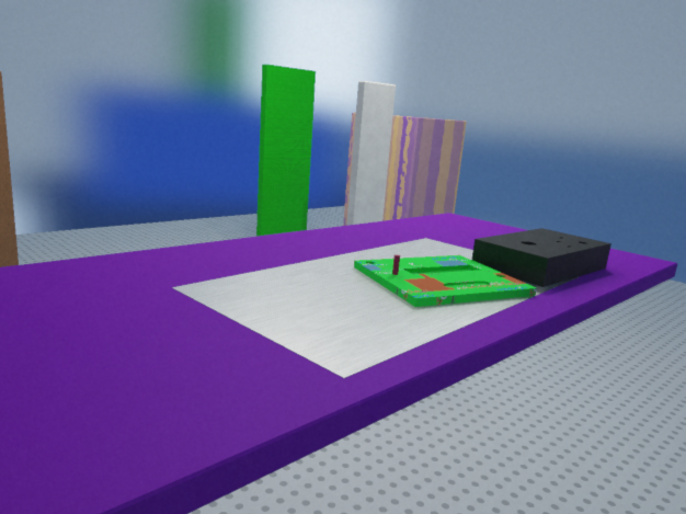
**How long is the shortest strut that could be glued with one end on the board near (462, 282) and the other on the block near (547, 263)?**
0.6 cm

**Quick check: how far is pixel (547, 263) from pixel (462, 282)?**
13.9 cm

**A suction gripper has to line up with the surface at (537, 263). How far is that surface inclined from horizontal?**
90°

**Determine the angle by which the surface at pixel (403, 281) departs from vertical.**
90°

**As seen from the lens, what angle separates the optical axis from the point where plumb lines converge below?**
75°

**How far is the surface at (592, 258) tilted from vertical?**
0°

